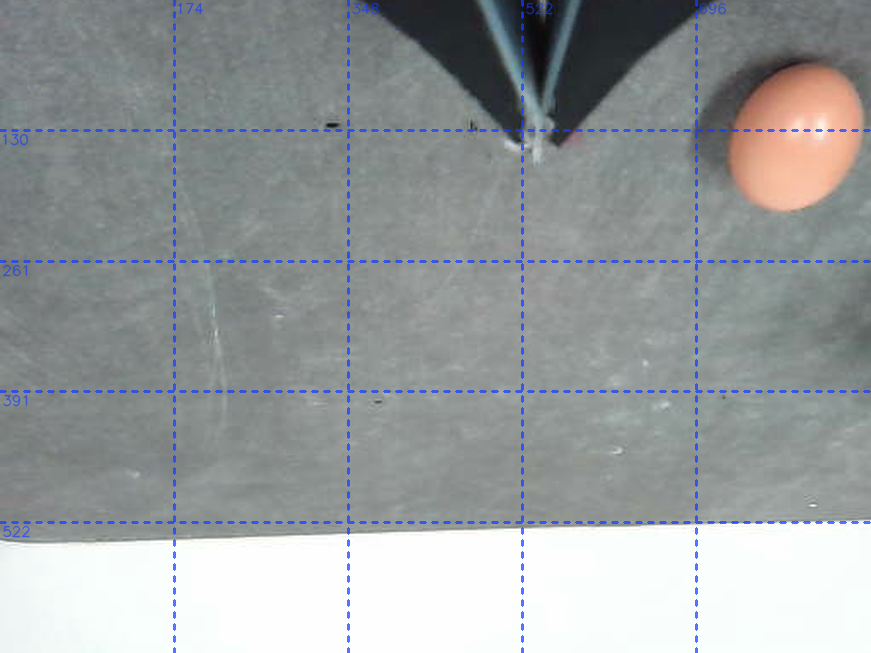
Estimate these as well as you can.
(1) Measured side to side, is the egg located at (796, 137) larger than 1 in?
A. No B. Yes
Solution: B
